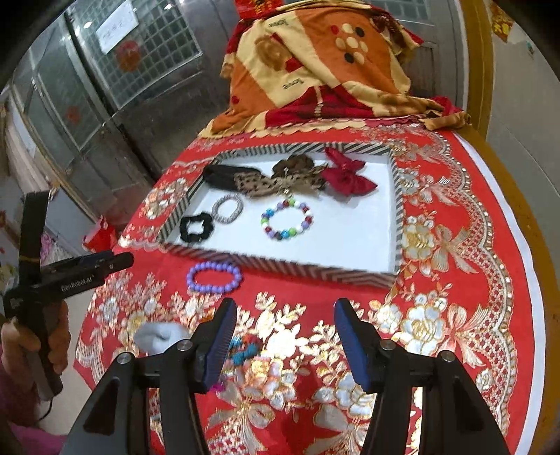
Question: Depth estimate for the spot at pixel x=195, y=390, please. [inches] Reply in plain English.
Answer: The z-distance from the camera to the spot at pixel x=195, y=390 is 2.4 in.

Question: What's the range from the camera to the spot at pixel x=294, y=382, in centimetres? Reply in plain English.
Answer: The camera sees the spot at pixel x=294, y=382 at a depth of 17.7 cm.

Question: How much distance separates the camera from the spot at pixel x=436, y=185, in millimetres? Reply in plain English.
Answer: Relative to the camera, the spot at pixel x=436, y=185 sits at a depth of 262 mm.

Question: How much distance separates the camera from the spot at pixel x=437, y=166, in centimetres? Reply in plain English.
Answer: The estimated depth of the spot at pixel x=437, y=166 from the camera is 28.5 cm.

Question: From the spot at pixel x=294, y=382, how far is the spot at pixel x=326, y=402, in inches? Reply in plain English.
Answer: Measured point to point, the spot at pixel x=294, y=382 and the spot at pixel x=326, y=402 are 1.4 in apart.

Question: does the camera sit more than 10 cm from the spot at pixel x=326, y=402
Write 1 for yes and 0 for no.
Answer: 1

